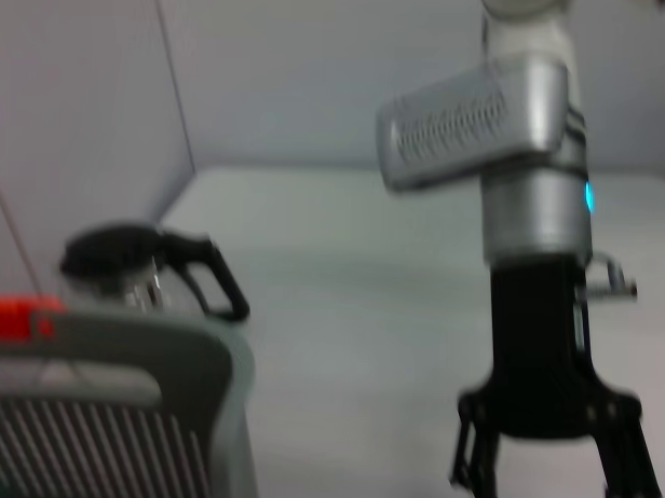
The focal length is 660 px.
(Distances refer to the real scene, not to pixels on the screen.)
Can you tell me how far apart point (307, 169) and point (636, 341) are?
1.473 ft

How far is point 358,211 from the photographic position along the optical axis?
753 mm

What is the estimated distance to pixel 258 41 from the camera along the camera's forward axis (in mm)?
775

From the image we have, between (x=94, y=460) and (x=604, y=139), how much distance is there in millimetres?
649

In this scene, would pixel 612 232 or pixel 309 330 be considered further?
pixel 612 232

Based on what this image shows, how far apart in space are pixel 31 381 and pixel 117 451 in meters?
0.064

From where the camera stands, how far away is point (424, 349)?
0.558 metres

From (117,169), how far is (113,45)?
123 millimetres

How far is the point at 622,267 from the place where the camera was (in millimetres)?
633

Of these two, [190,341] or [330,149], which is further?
[330,149]

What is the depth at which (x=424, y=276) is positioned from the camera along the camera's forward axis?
64.2 centimetres

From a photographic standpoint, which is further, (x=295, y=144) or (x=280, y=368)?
(x=295, y=144)

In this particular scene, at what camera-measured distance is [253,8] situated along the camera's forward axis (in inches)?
29.71

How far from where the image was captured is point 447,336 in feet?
1.869

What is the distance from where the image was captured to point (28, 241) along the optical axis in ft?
1.769

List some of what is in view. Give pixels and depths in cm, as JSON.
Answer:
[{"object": "bin", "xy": [201, 360], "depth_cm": 32.6}]

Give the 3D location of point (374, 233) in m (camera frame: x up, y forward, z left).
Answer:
(0.017, 0.712, -0.045)

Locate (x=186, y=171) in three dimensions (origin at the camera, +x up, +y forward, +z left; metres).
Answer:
(0.100, 0.849, 0.189)
